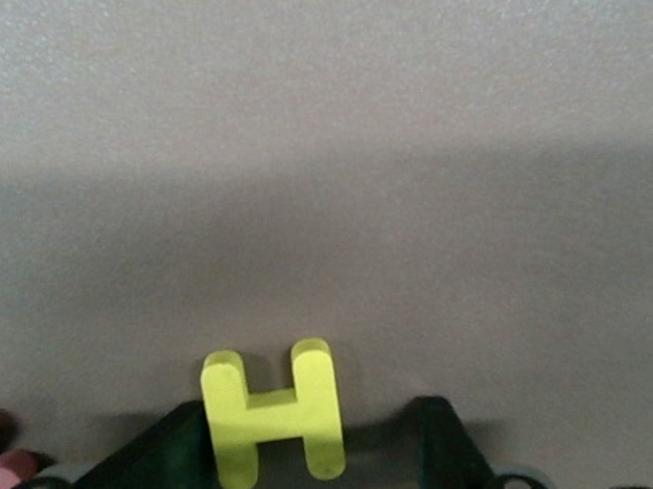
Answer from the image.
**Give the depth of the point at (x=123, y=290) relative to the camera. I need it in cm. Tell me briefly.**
From the viewpoint of this photo, the point at (x=123, y=290) is 14.1 centimetres away.

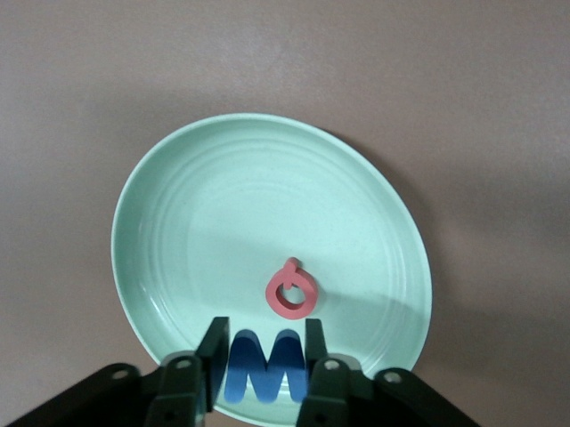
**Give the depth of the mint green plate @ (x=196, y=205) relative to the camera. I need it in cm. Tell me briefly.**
From the viewpoint of this photo, the mint green plate @ (x=196, y=205) is 22.6 centimetres away.

